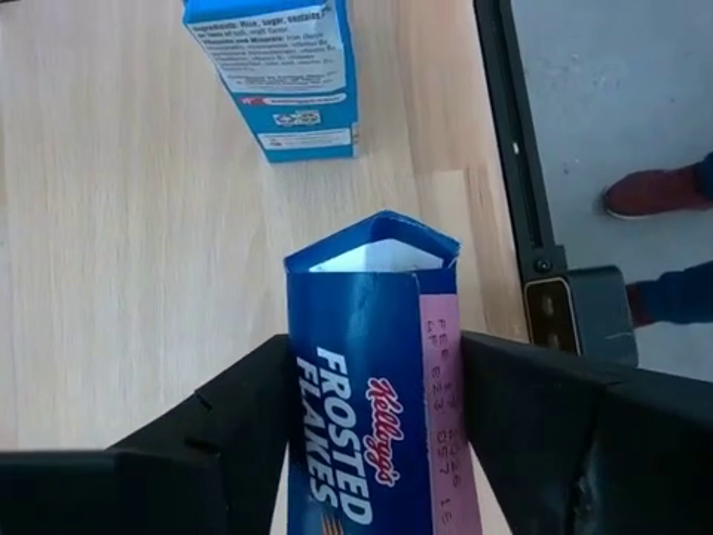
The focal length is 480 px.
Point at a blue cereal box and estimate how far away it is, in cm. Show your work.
Pixel: (382, 462)
Endpoints: (299, 375), (460, 373)
Size in pixels = sqrt((460 - 299)^2 + (375 - 373)^2) = 161 px
Physical size ≈ 3.2 cm
Depth = focal length * physical size / size in pixels = 480 * 3.2 / 161 = 9.5 cm
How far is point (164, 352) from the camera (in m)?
0.227
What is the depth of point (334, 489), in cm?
9.3
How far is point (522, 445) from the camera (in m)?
0.074
